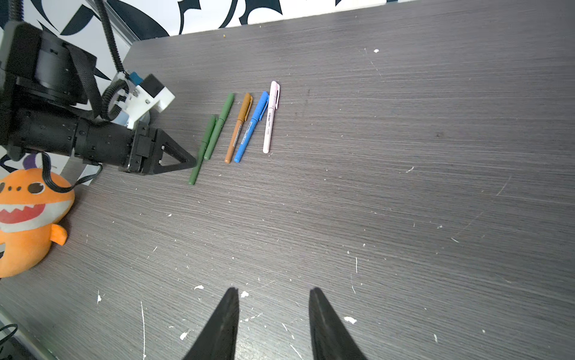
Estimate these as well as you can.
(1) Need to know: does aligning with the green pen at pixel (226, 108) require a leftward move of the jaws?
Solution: Yes
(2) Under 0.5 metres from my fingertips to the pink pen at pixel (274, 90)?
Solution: Yes
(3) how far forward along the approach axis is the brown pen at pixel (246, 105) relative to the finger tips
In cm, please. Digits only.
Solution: 35
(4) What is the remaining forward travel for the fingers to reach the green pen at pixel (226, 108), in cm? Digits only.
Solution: 36
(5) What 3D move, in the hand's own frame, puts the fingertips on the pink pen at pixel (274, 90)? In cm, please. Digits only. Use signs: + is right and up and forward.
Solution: (-1, 6, 35)
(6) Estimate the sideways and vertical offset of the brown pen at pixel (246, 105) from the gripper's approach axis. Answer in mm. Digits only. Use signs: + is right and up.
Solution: (-63, 36)
